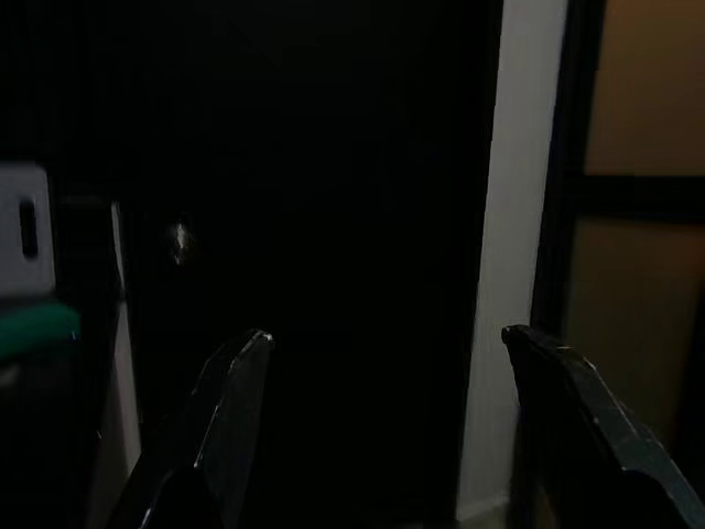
[request] Does the spot at (604, 433) fall at a range of less than 10cm from the camera?
[reply] yes
[request] Say the depth of the spot at (386, 60). In cm, please. Tell me briefly.
[reply] Looks like 89.2cm.
[request] Nearer to camera: the spot at (46, 331), or the spot at (344, 47)? Tell me briefly.
[reply] The spot at (46, 331), it seems.
[request] How much distance separates the camera from the spot at (567, 90) in cm? Tell me briefly.
[reply] The camera is 103.5cm from the spot at (567, 90).
[request] Is the spot at (596, 375) less than 5cm from the camera?
[reply] no
[request] Where along the depth axis is the spot at (479, 265), counting from the camera in cm? Tell me briefly.
[reply] The depth is 108.7cm.
